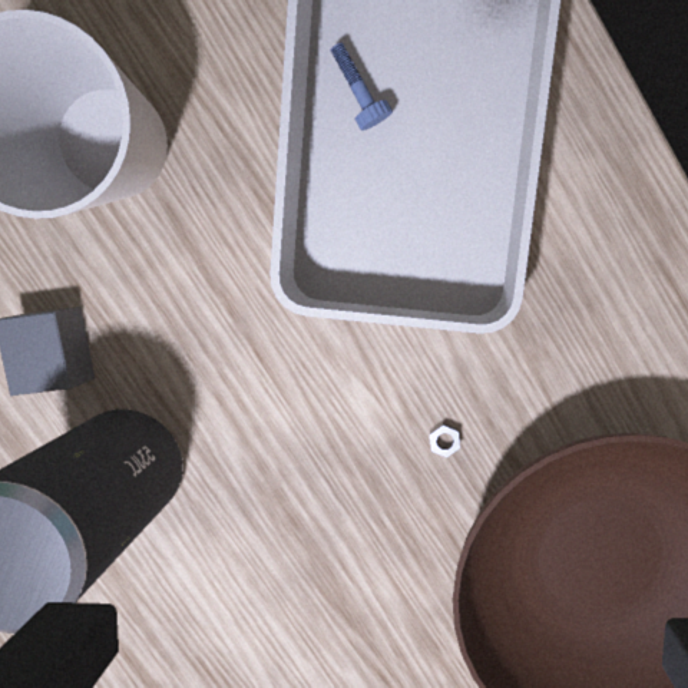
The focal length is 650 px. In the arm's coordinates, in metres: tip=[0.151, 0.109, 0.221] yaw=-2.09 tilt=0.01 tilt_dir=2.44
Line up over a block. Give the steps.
Block: pixel (45, 350)
Going straight down, the gripper lands at: (407, 342)
Gap right in the picture: about -0.191 m
Gap up in the picture: about -0.003 m
Picture right, in the arm's axes = (cos(yaw), sin(yaw)) = (cos(-2.09), sin(-2.09)) = (-0.496, -0.868)
Picture up, in the arm's axes = (-sin(yaw), cos(yaw)) = (0.868, -0.496)
Move = gap right * picture right + gap up * picture up = -0.191 * (-0.496, -0.868) + (-0.003) * (0.868, -0.496) = (0.092, 0.167) m
Goal = tip + move = (0.151, 0.109) + (0.092, 0.167) = (0.243, 0.276) m
Distance to move = sqrt(0.092^2 + 0.167^2) = 0.191 m
Lined up already (within 0.02 m)? 0.191 >= 0.02, so no
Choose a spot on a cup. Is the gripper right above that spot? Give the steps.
Cup: pixel (45, 118)
Going straight down, the gripper lands at: (407, 342)
Gap right in the picture: about -0.189 m
Gap up in the picture: about 0.117 m
Picture right, in the arm's axes = (cos(yaw), sin(yaw)) = (cos(-2.09), sin(-2.09)) = (-0.496, -0.868)
Picture up, in the arm's axes = (-sin(yaw), cos(yaw)) = (0.868, -0.496)
Move = gap right * picture right + gap up * picture up = -0.189 * (-0.496, -0.868) + 0.117 * (0.868, -0.496) = (0.195, 0.106) m
Goal = tip + move = (0.151, 0.109) + (0.195, 0.106) = (0.346, 0.215) m
Distance to move = sqrt(0.195^2 + 0.106^2) = 0.222 m
Lined up (within 0.02 m)? 0.222 >= 0.02, so no
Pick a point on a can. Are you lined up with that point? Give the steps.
Can: pixel (56, 518)
Going straight down, the gripper lands at: (407, 342)
Gap right in the picture: about -0.138 m
Gap up in the picture: about -0.055 m
Picture right, in the arm's axes = (cos(yaw), sin(yaw)) = (cos(-2.09), sin(-2.09)) = (-0.496, -0.868)
Picture up, in the arm's axes = (-sin(yaw), cos(yaw)) = (0.868, -0.496)
Move = gap right * picture right + gap up * picture up = -0.138 * (-0.496, -0.868) + (-0.055) * (0.868, -0.496) = (0.021, 0.147) m
Goal = tip + move = (0.151, 0.109) + (0.021, 0.147) = (0.172, 0.256) m
Distance to move = sqrt(0.021^2 + 0.147^2) = 0.148 m
Lined up (within 0.02 m)? 0.148 >= 0.02, so no
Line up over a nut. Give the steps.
Nut: pixel (447, 447)
Going straight down, the gripper lands at: (407, 342)
Gap right in the picture: about 0.024 m
Gap up in the picture: about -0.060 m
Picture right, in the arm's axes = (cos(yaw), sin(yaw)) = (cos(-2.09), sin(-2.09)) = (-0.496, -0.868)
Picture up, in the arm's axes = (-sin(yaw), cos(yaw)) = (0.868, -0.496)
Move = gap right * picture right + gap up * picture up = 0.024 * (-0.496, -0.868) + (-0.060) * (0.868, -0.496) = (-0.064, 0.009) m
Goal = tip + move = (0.151, 0.109) + (-0.064, 0.009) = (0.087, 0.118) m
Distance to move = sqrt((-0.064)^2 + 0.009^2) = 0.065 m
Lined up already (within 0.02 m)? 0.065 >= 0.02, so no
